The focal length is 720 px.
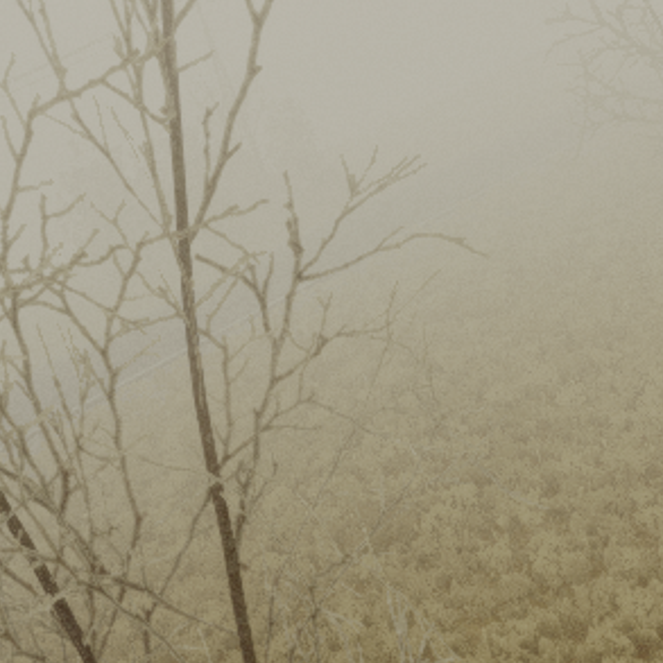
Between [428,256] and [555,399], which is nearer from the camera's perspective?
[555,399]

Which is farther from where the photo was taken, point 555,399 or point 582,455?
point 555,399

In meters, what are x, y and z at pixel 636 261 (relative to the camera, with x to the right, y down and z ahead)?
(7.20, -1.61, 17.77)

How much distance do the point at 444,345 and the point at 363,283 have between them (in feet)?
25.4

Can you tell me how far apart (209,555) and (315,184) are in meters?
28.4

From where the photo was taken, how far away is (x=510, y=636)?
864 centimetres

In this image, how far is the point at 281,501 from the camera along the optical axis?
1311 cm

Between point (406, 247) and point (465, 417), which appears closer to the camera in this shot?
point (465, 417)

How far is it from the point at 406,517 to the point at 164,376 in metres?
12.4

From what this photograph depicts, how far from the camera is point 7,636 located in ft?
15.4

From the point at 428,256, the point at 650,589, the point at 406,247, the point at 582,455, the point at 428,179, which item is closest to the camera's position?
the point at 650,589

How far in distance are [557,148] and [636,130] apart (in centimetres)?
321

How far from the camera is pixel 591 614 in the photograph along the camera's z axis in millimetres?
8767

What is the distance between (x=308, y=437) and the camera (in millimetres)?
15276

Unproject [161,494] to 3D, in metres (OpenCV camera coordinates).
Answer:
(-3.68, 3.53, 15.23)

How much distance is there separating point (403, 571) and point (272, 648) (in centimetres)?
207

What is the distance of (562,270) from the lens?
1995cm

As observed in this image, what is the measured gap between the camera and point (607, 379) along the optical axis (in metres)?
13.6

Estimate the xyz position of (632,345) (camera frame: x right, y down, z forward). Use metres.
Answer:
(5.79, 0.30, 14.41)

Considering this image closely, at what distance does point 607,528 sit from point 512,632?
2.22 metres

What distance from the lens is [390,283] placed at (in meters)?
23.5

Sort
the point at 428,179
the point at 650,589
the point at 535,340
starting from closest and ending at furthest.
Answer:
the point at 650,589
the point at 535,340
the point at 428,179

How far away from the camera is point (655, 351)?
13.9m
